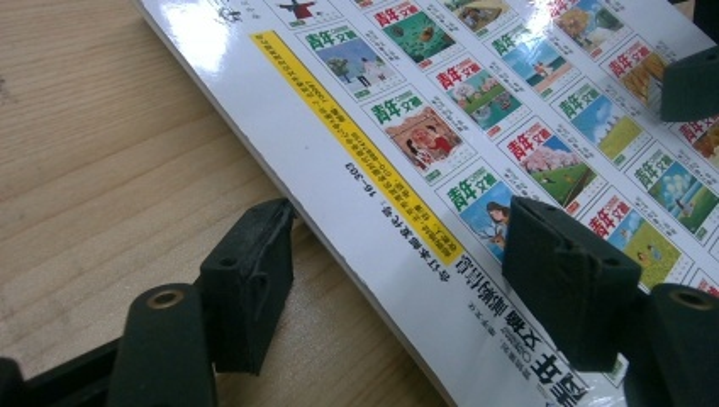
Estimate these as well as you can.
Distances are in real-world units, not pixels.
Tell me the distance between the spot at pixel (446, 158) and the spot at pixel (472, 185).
1.1 centimetres

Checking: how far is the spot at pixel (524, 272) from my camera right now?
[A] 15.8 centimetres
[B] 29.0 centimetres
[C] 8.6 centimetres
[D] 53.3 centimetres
[C]

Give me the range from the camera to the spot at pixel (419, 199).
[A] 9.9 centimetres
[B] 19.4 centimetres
[A]

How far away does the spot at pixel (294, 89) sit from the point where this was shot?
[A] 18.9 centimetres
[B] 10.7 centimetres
[B]

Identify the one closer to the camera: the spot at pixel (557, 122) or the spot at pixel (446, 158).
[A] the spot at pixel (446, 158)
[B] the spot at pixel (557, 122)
[A]

